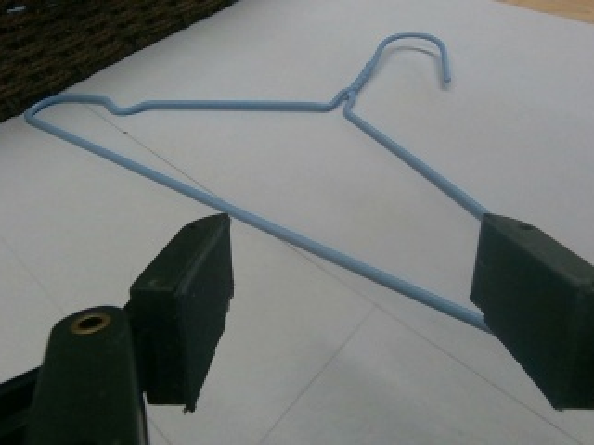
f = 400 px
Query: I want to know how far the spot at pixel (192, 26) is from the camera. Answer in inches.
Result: Somewhere near 14.1 in.
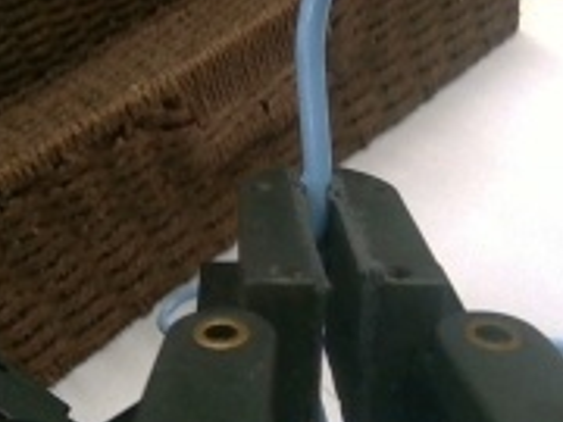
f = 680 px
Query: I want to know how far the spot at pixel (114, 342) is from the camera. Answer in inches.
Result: Somewhere near 13.1 in.
